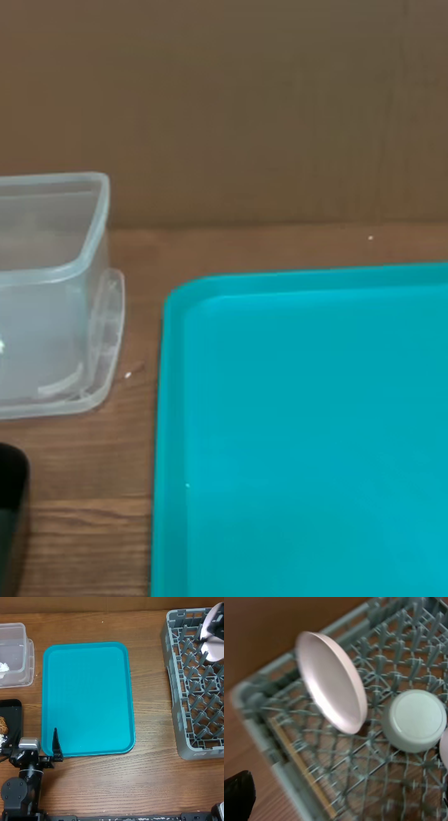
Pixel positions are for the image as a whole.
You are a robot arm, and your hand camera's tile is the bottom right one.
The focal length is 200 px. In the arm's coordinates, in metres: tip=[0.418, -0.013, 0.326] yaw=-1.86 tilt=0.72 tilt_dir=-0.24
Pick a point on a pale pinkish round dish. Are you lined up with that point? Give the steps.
Pale pinkish round dish: pixel (332, 681)
Where the gripper would land if lowered vertically: (358, 772)
Gap right in the picture ~ -0.042 m
Gap up in the picture ~ 0.153 m
Picture right, in the arm's axes = (cos(yaw), sin(yaw)) = (cos(-1.86), sin(-1.86)) = (-0.285, -0.958)
Picture up, in the arm's axes = (-sin(yaw), cos(yaw)) = (0.958, -0.285)
Move = gap right * picture right + gap up * picture up = -0.042 * (-0.285, -0.958) + 0.153 * (0.958, -0.285) = (0.159, -0.003) m
New position = tip + move = (0.418, -0.013) + (0.159, -0.003) = (0.577, -0.016) m
Distance to move = sqrt(0.159**2 + (-0.003)**2) = 0.159 m
Lined up (within 0.02 m)? 0.159 >= 0.02, so no
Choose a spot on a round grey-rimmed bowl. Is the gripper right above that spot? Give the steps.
Round grey-rimmed bowl: pixel (417, 720)
Where the gripper would land if lowered vertically: (358, 772)
Gap right in the picture ~ 0.102 m
Gap up in the picture ~ 0.087 m
Picture right, in the arm's axes = (cos(yaw), sin(yaw)) = (cos(-1.86), sin(-1.86)) = (-0.285, -0.958)
Picture up, in the arm's axes = (-sin(yaw), cos(yaw)) = (0.958, -0.285)
Move = gap right * picture right + gap up * picture up = 0.102 * (-0.285, -0.958) + 0.087 * (0.958, -0.285) = (0.054, -0.123) m
New position = tip + move = (0.418, -0.013) + (0.054, -0.123) = (0.472, -0.136) m
Distance to move = sqrt(0.054**2 + (-0.123)**2) = 0.134 m
Lined up (within 0.02 m)? 0.134 >= 0.02, so no
